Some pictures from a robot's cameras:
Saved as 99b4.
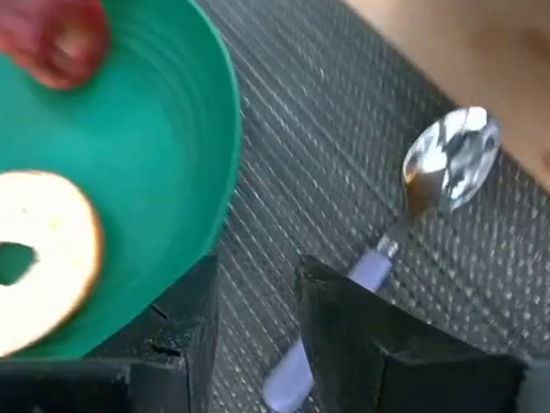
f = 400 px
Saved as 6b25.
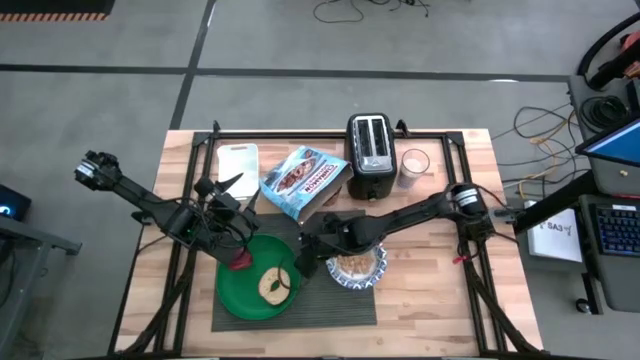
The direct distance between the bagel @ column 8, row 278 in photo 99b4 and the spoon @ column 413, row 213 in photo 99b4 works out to 224 millimeters.
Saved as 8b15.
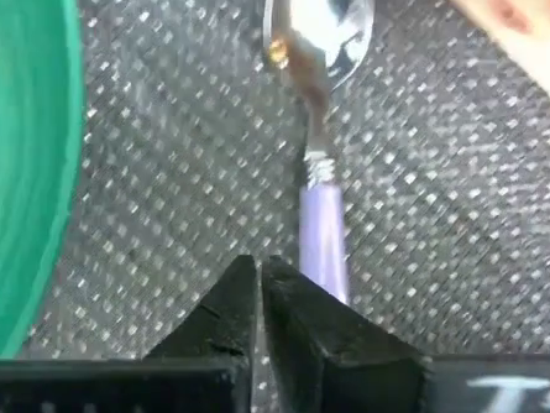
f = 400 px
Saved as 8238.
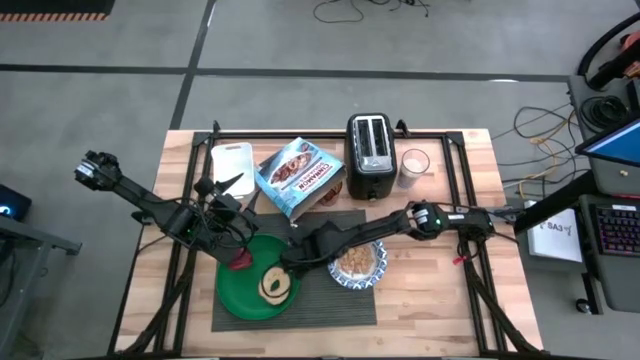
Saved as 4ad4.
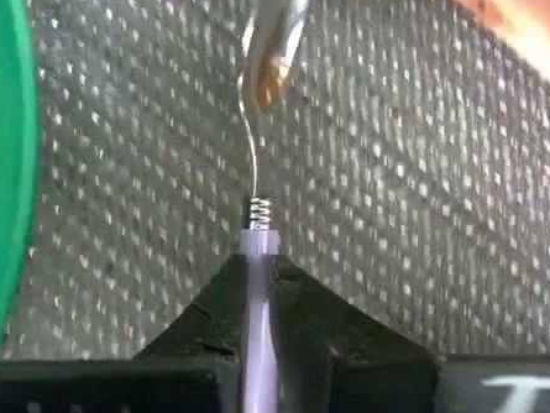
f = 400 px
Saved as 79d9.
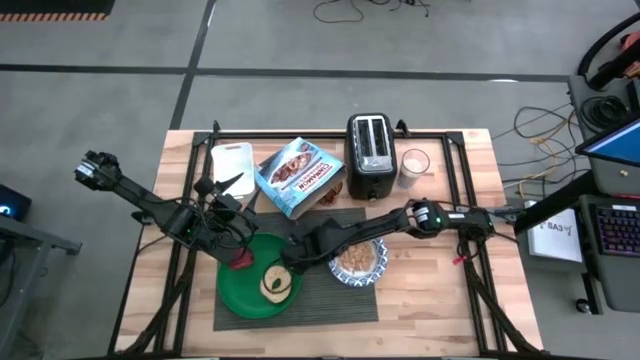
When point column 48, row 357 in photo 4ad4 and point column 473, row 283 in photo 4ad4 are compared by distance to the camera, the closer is point column 48, row 357 in photo 4ad4.
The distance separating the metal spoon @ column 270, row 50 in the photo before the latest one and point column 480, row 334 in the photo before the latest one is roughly 118 millimeters.
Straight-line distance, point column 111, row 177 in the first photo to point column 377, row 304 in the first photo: 204 millimeters.
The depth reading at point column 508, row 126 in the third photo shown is 153 millimeters.
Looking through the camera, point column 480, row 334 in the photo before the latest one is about 140 millimeters away.
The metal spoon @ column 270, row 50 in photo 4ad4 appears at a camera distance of 139 millimeters.
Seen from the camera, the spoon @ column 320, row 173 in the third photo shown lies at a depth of 139 millimeters.
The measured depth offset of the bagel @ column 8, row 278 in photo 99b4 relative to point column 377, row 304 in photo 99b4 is 136 millimeters.
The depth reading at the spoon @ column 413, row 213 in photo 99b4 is 209 millimeters.
